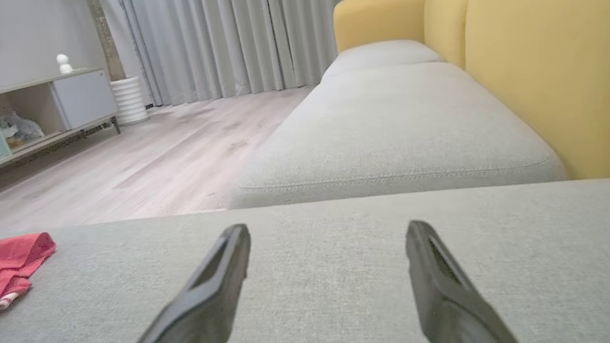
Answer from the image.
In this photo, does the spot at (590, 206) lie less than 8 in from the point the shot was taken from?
no
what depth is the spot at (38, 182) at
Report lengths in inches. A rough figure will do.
I'd say 85 in.
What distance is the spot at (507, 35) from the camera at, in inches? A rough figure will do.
38 in, roughly.
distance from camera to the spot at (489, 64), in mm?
I'd estimate 1117 mm.
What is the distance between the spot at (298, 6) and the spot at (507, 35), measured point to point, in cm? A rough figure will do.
Around 281 cm.
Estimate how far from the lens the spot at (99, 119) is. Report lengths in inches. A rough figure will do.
It's roughly 110 in from the lens.
